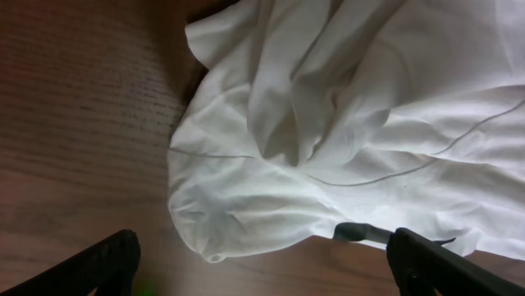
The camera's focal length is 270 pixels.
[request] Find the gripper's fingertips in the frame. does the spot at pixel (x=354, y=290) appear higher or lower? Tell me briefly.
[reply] The spot at pixel (x=354, y=290) is lower in the frame.
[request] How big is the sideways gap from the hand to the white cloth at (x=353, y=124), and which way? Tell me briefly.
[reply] From here, 0.027 metres to the right.
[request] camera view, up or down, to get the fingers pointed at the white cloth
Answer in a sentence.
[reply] It has to go up to point at the white cloth.
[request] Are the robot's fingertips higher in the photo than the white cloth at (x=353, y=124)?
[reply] No.
